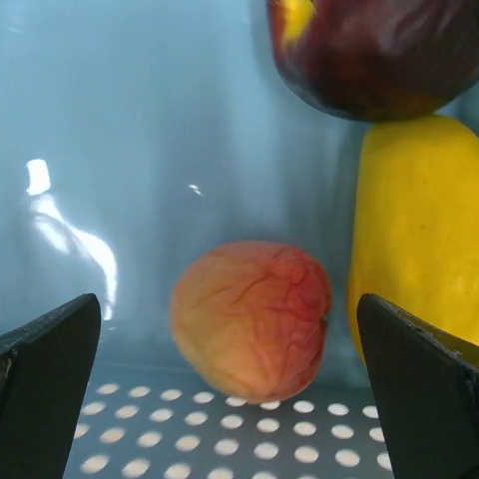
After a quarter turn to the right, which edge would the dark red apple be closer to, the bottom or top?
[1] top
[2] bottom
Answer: 2
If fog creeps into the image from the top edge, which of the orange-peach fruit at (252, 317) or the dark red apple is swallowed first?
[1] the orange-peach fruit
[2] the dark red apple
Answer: 2
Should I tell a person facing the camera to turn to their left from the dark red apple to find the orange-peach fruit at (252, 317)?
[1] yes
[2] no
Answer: 2
